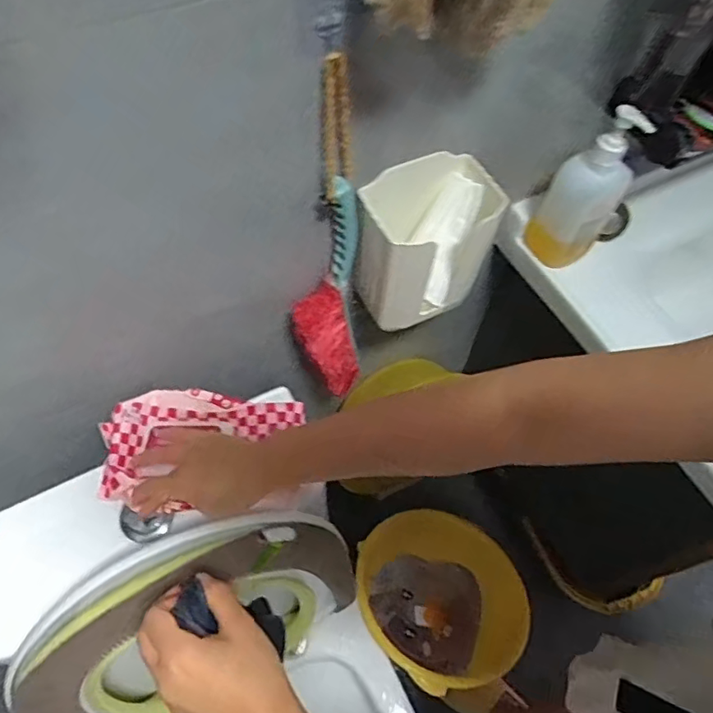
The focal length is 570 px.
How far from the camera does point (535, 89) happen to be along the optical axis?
26.97 inches

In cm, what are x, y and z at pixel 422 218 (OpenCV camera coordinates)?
(7.7, -16.0, 65.9)

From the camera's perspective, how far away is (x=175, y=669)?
0.36 metres

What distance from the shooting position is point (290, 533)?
0.56 meters

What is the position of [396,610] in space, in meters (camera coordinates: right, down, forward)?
(0.071, 0.451, 1.007)

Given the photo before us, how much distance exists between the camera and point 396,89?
0.70 meters

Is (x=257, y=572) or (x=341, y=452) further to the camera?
(x=257, y=572)

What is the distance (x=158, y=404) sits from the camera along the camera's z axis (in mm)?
624

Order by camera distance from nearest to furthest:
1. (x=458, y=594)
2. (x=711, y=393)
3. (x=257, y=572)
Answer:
(x=711, y=393)
(x=257, y=572)
(x=458, y=594)

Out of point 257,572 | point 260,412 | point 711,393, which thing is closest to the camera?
point 711,393

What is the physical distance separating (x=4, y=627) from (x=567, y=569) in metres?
0.99

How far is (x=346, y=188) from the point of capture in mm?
546

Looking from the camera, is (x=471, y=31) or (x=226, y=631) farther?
(x=471, y=31)

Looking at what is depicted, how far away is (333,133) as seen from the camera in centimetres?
49.0

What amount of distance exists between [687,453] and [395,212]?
0.40 m

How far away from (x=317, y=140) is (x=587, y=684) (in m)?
0.77

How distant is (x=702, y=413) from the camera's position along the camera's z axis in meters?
0.35

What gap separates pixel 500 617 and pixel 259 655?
2.455ft

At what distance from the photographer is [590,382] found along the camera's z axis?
376mm

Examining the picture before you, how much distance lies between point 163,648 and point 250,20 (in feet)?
1.38

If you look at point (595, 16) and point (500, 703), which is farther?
point (500, 703)

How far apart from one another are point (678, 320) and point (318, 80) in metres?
0.75

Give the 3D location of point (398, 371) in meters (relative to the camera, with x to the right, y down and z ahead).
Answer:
(0.068, 0.024, 0.911)
